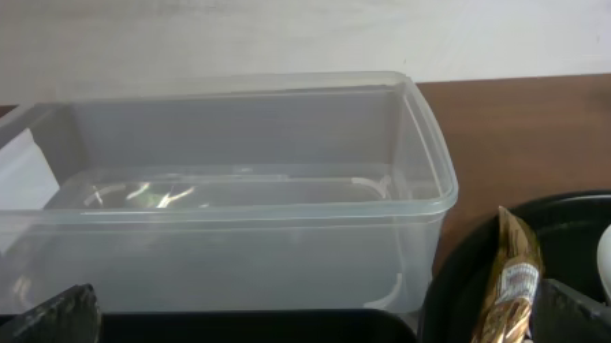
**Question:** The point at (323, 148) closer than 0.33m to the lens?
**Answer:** no

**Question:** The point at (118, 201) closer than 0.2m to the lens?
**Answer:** no

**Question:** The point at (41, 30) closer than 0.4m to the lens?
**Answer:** no

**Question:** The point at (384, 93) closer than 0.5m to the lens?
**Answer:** yes

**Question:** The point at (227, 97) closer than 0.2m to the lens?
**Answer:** no

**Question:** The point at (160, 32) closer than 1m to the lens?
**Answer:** yes

